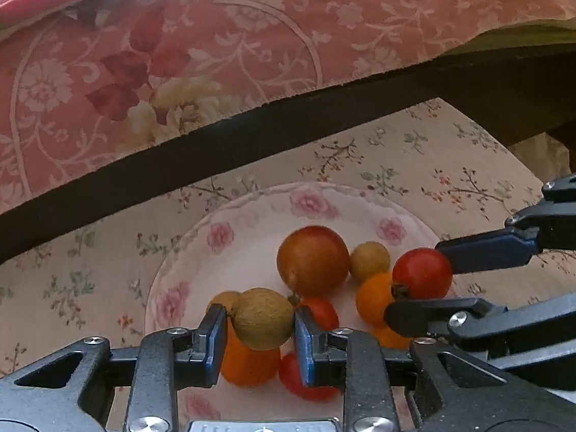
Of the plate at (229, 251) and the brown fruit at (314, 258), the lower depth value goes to the brown fruit.
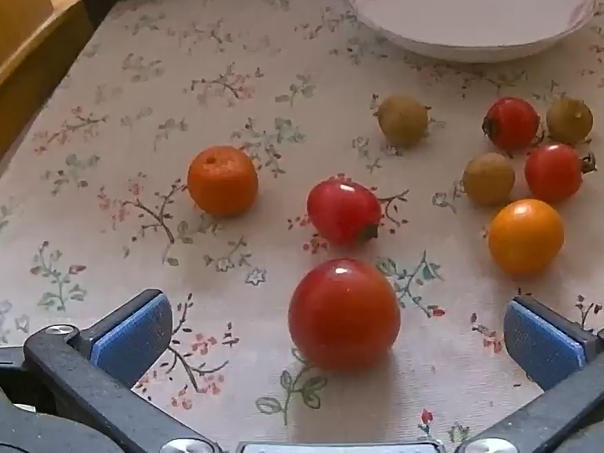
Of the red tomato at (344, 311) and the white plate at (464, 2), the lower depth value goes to the red tomato.
